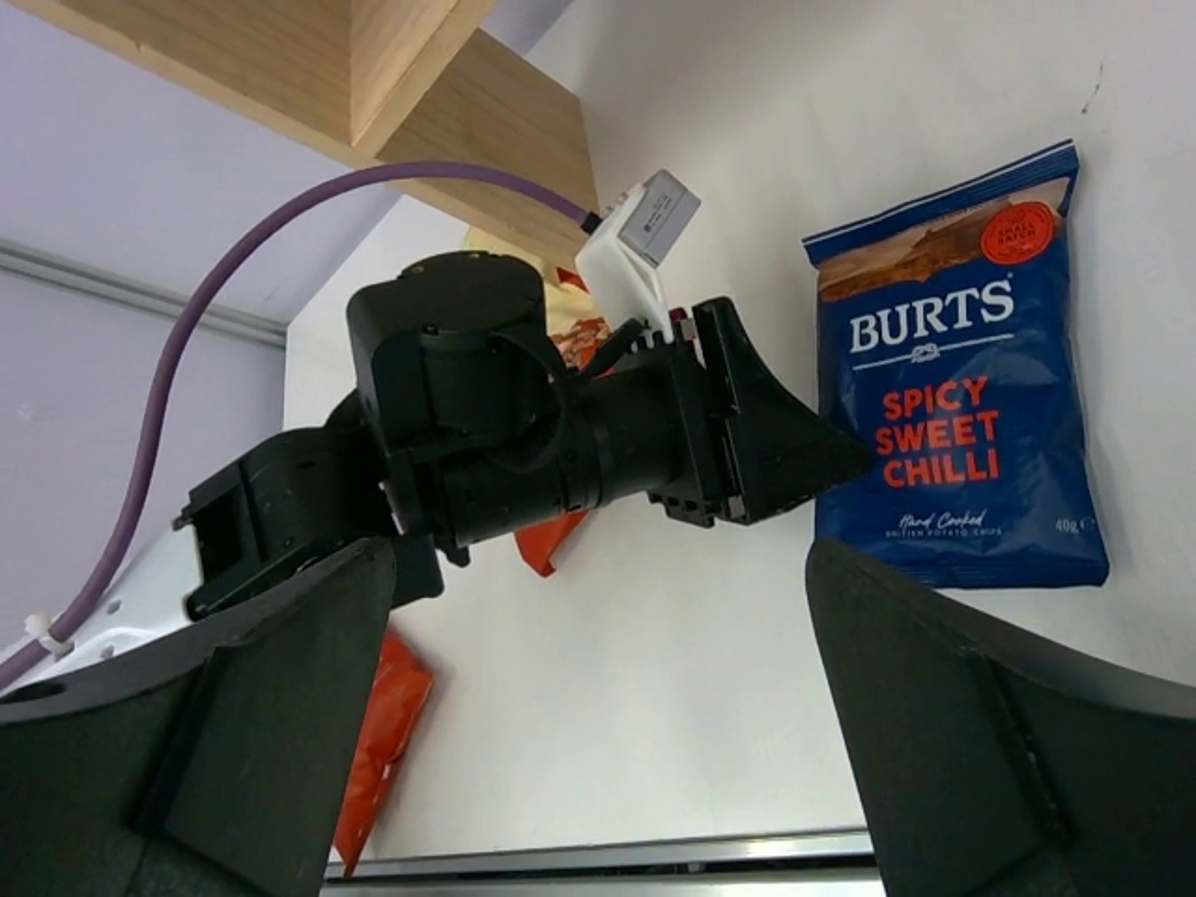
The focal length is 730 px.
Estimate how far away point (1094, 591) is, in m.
0.303
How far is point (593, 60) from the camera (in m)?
0.636
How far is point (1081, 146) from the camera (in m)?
0.339
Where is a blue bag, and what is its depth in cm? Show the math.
Position in the image: (944, 346)
Endpoints: (936, 193), (965, 584)
Size in pixels = sqrt((965 - 936)^2 + (584 - 193)^2) = 392 px
True size: about 19.2 cm
Depth = focal length * true size / size in pixels = 730 * 19.2 / 392 = 35.8 cm
